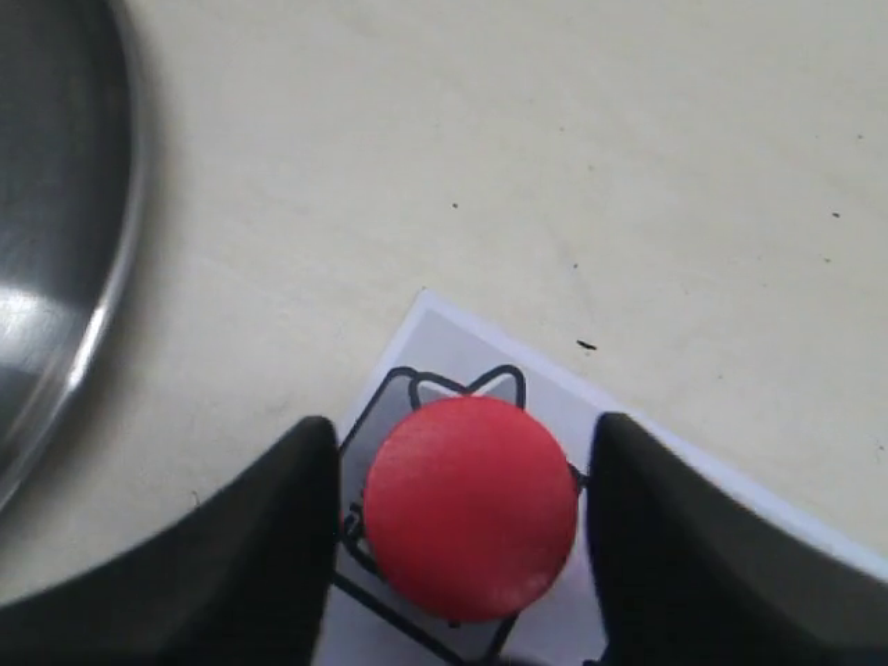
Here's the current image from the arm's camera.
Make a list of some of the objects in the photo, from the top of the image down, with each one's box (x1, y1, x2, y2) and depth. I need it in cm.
- dark metal bowl: [0, 0, 146, 506]; 18.2 cm
- white paper card: [315, 291, 885, 666]; 17.0 cm

